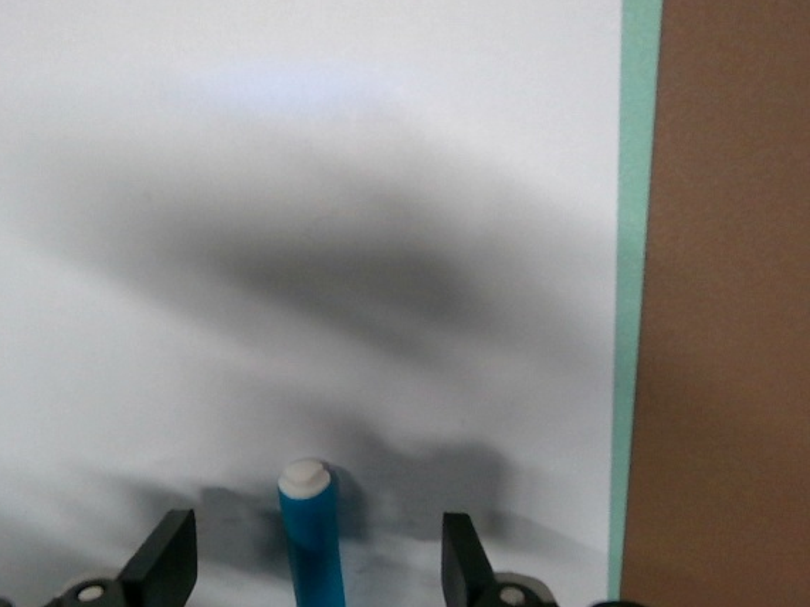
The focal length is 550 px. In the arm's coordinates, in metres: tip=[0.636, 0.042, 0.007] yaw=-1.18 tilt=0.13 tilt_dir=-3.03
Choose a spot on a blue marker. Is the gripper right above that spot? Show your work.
Blue marker: at (315, 582)
Spot straight below the gripper: (323, 537)
Offset right in the image ≈ -0.002 m
Offset up in the image ≈ -0.013 m
Image right, in the arm's axes = (cos(yaw), sin(yaw)) = (cos(-1.18), sin(-1.18)) = (0.381, -0.925)
Image up, in the arm's axes = (-sin(yaw), cos(yaw)) = (0.925, 0.381)
Move = offset right · image right + offset up · image up = -0.002 · (0.381, -0.925) + (-0.013) · (0.925, 0.381) = (-0.013, -0.003) m
Target = tip + move = (0.636, 0.042) + (-0.013, -0.003) = (0.623, 0.039) m
Distance to move = √((-0.013)² + (-0.003)²) = 0.013 m
Lined up (within 0.02 m)? 0.013 < 0.02, so yes
